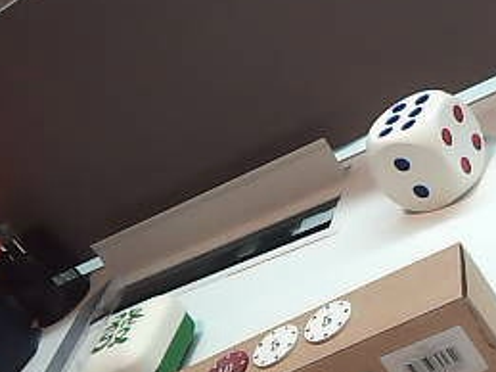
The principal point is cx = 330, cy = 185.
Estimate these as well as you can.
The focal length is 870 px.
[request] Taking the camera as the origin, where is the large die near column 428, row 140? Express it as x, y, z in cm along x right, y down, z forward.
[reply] [8.3, -3.8, 74.3]
